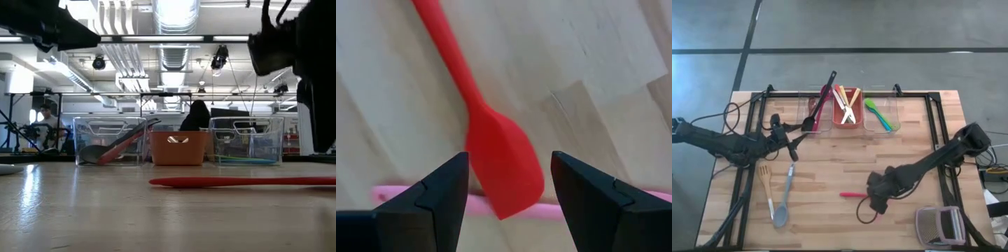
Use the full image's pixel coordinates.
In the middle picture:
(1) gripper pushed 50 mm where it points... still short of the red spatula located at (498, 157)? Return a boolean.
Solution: False
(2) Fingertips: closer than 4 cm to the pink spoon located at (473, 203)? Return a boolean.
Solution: False
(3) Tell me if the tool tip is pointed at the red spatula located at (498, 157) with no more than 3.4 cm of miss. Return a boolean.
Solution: True
